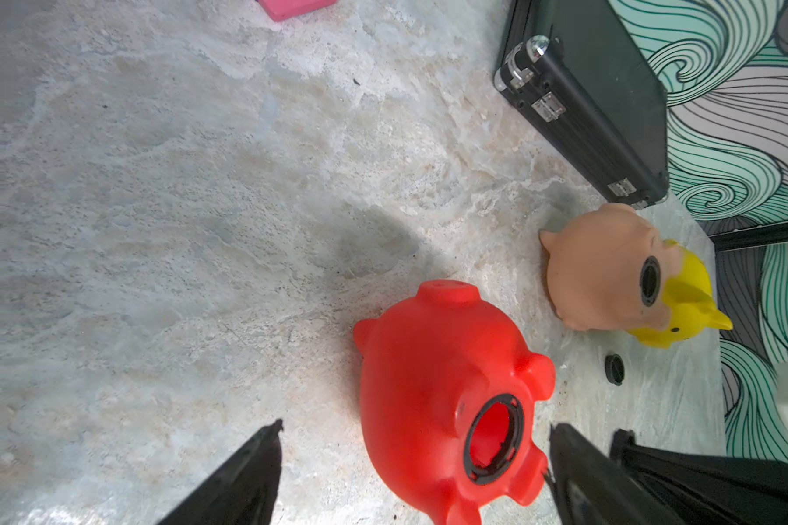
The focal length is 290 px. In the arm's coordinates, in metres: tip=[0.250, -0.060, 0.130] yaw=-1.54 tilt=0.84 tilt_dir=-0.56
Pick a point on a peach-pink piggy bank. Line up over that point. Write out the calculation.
Peach-pink piggy bank: at (611, 259)
Where the gripper would land: (314, 381)
Gap right in the image ≈ 0.238 m
Gap up in the image ≈ 0.090 m
Image right, in the arm's axes = (cos(yaw), sin(yaw)) = (cos(-1.54), sin(-1.54)) = (0.031, -1.000)
Image up, in the arm's axes = (-sin(yaw), cos(yaw)) = (1.000, 0.031)
Move = gap right · image right + gap up · image up = 0.238 · (0.031, -1.000) + 0.090 · (1.000, 0.031) = (0.097, -0.235) m
Target = tip + move = (0.250, -0.060) + (0.097, -0.235) = (0.347, -0.295) m
Length of the move = √(0.097² + (-0.235)²) = 0.254 m
Lined up to begin with (within 0.02 m)? 0.254 ≥ 0.02, so no
